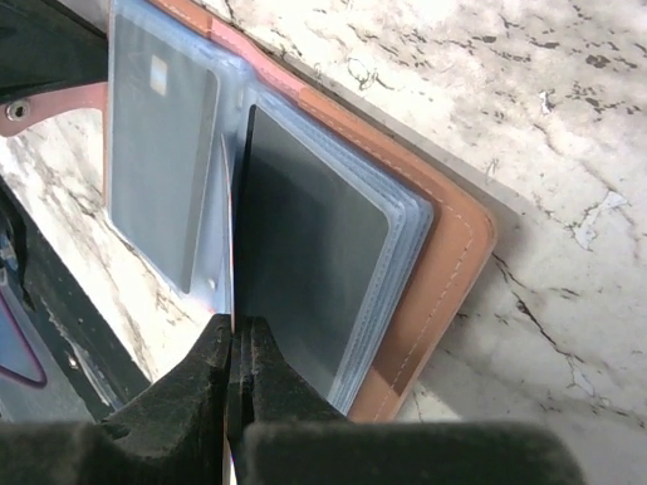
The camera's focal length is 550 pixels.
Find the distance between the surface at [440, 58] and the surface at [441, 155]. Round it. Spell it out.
two centimetres
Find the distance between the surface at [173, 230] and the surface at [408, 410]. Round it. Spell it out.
ten centimetres
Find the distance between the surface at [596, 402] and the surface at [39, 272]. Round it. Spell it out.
thirty-eight centimetres
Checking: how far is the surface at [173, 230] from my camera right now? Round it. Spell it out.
nineteen centimetres
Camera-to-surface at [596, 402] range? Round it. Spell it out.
eleven centimetres
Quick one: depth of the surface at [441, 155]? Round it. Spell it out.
twelve centimetres
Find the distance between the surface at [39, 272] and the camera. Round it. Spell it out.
thirty-eight centimetres
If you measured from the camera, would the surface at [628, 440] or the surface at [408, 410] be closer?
the surface at [628, 440]
